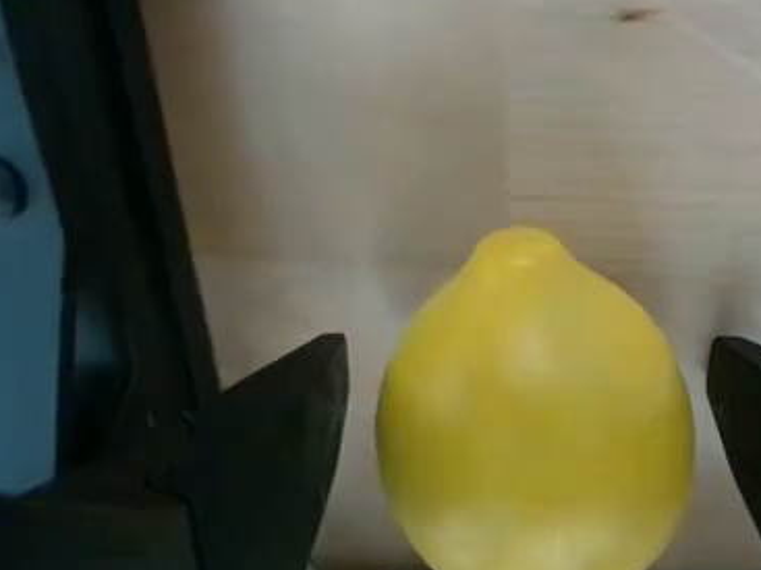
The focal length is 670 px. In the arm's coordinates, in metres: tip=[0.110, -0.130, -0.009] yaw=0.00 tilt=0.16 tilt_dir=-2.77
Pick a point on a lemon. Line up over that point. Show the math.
Lemon: pixel (533, 423)
Spot straight below the gripper: (512, 360)
Offset right in the picture ≈ 0.004 m
Offset up in the picture ≈ 0.005 m, ignoring height (the point only appears below the landing spot because of the viewpoint)
Picture right, in the arm's axes = (cos(yaw), sin(yaw)) = (cos(0.00), sin(0.00)) = (1.000, 0.000)
Picture up, in the arm's axes = (-sin(yaw), cos(yaw)) = (0.000, 1.000)
Move = offset right × picture right + offset up × picture up = 0.004 × (1.000, 0.000) + 0.005 × (0.000, 1.000) = (0.004, 0.005) m
Target = tip + move = (0.110, -0.130) + (0.004, 0.005) = (0.114, -0.125) m
Distance to move = √(0.004² + 0.005²) = 0.006 m
Lined up already (within 0.02 m)? 0.006 < 0.02, so yes
